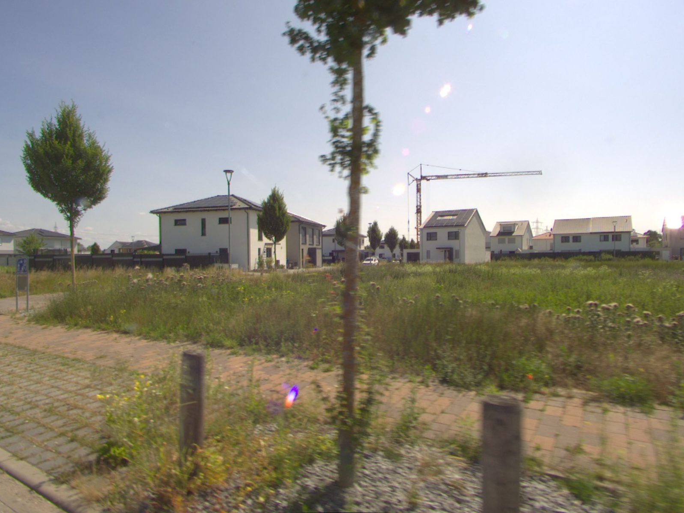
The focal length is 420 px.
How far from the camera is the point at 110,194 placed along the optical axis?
45.7 feet

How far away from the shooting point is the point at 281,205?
27338 mm

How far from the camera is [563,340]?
16.4 feet

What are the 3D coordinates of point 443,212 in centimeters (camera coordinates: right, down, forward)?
(1777, -748, 7386)

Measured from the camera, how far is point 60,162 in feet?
41.1

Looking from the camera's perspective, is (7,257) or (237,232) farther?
(7,257)

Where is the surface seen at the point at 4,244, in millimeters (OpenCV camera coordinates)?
(-60367, -2100, 75221)

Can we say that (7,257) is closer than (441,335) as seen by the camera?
No

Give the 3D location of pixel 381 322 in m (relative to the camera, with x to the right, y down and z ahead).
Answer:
(0.58, 0.95, 6.19)

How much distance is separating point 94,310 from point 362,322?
22.2ft

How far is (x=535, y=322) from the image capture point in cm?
531

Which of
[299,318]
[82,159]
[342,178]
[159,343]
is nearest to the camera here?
[342,178]

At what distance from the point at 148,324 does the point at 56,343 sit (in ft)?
5.01

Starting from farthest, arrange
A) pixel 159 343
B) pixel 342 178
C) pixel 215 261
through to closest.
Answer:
pixel 215 261 → pixel 159 343 → pixel 342 178

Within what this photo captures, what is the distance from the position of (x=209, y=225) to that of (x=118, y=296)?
34855 millimetres

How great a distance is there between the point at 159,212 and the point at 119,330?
39.2m

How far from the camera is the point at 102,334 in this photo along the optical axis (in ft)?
26.8

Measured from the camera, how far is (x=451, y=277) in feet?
69.6

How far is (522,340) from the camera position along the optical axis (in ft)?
16.9

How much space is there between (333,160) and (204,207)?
43345mm

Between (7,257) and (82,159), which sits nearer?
(82,159)

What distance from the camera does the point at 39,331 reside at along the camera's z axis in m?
8.78

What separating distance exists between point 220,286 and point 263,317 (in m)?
3.68
